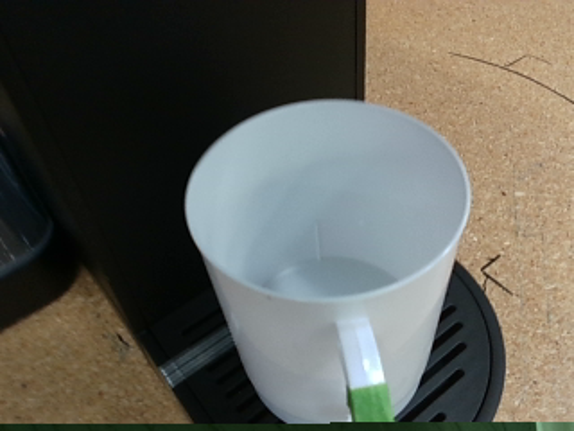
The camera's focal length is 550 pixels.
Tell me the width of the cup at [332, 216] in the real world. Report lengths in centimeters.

6.7 centimeters

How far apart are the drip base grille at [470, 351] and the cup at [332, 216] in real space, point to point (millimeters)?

68 millimeters

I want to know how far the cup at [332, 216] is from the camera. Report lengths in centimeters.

19.8 centimeters

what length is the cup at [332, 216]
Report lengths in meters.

0.102 meters

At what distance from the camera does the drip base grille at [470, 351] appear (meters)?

0.196 meters

